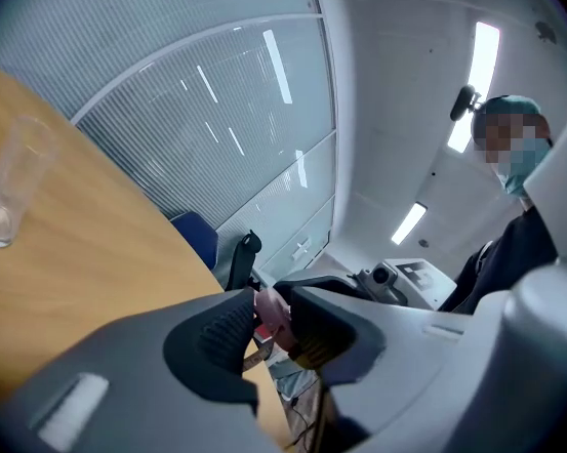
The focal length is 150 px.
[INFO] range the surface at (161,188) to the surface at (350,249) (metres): 3.94
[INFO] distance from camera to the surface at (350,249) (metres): 3.75
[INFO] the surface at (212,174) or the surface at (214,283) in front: surface at (214,283)
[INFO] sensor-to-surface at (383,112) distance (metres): 1.54
